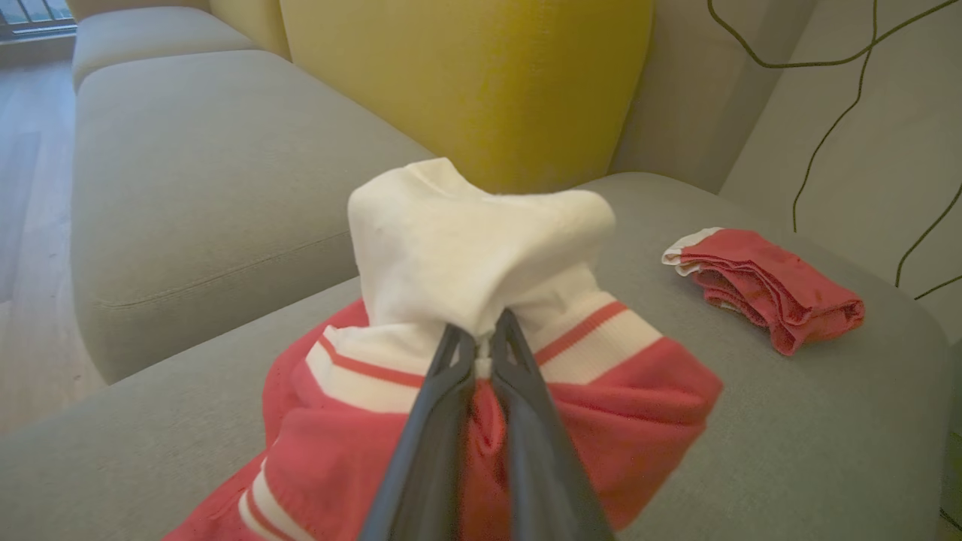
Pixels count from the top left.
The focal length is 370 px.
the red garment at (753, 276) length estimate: 15.3 cm.
